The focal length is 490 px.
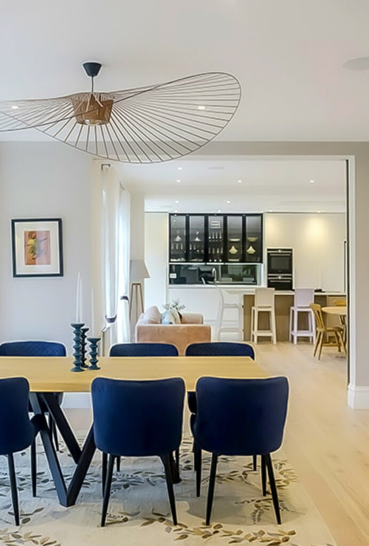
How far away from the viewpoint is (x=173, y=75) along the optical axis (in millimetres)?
3158

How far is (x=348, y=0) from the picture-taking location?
2.17 metres

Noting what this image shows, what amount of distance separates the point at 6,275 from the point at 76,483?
2.46 m

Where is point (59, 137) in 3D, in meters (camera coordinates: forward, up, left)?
(4.75, 1.31, 1.21)

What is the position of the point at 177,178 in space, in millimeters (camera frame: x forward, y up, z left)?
(7098, 1360, 100)

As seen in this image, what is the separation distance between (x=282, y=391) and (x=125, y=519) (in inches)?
45.1

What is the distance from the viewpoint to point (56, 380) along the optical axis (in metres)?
2.90

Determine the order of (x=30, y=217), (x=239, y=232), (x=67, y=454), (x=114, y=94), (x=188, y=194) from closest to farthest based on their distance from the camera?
1. (x=114, y=94)
2. (x=67, y=454)
3. (x=30, y=217)
4. (x=188, y=194)
5. (x=239, y=232)

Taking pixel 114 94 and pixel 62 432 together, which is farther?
pixel 62 432

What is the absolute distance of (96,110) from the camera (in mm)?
2561

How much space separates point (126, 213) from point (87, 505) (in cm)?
504

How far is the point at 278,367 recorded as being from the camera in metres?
6.89

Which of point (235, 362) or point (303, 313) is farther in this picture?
point (303, 313)

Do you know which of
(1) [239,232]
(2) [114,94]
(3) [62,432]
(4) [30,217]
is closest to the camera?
(2) [114,94]

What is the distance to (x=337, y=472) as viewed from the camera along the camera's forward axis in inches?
135

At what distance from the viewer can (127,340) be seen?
7.30 meters

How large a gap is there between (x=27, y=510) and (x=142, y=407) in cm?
102

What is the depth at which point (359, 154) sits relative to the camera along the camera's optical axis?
4.83 meters

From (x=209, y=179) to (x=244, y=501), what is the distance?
16.3 ft

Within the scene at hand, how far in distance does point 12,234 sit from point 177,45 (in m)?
2.80

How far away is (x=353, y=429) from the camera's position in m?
4.29

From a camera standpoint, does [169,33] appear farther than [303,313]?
No

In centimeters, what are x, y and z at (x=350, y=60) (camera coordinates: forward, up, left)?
(286, 124, -97)
